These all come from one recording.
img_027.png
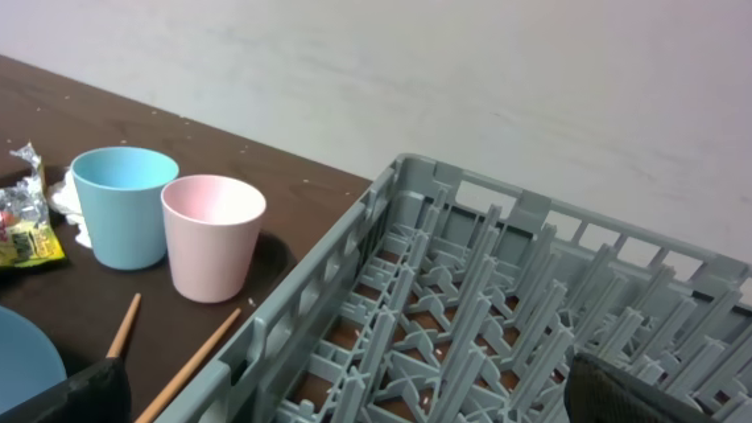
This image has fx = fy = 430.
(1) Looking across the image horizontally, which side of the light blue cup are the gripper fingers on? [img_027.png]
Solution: Right.
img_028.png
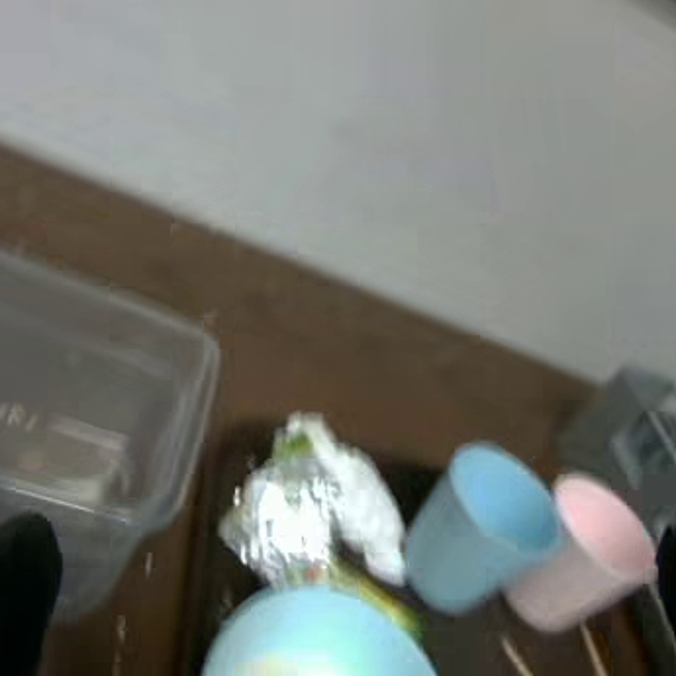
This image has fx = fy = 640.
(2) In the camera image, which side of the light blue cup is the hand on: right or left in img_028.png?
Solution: Left.
